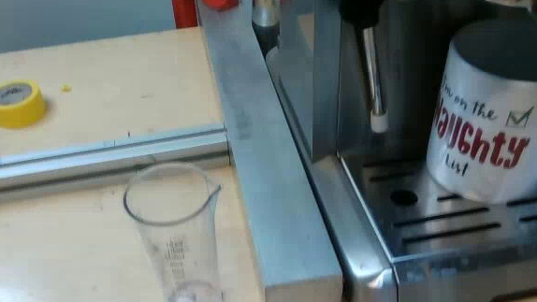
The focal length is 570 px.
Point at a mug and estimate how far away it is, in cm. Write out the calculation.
Location: (486, 121)
Edge pixels: (481, 21), (481, 201)
Apparent span = 201 - 21 = 180 px
True span: about 11.5 cm
Distance from the camera = focal length * true span / apparent span = 570 * 11.5 / 180 = 36.4 cm
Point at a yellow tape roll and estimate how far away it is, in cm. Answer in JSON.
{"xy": [15, 102], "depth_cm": 58.9}
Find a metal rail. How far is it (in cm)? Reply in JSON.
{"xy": [266, 177], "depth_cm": 43.2}
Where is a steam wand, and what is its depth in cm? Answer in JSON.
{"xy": [373, 74], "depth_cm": 38.3}
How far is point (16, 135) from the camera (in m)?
0.587
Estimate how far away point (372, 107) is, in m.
0.403
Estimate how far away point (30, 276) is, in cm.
45.5
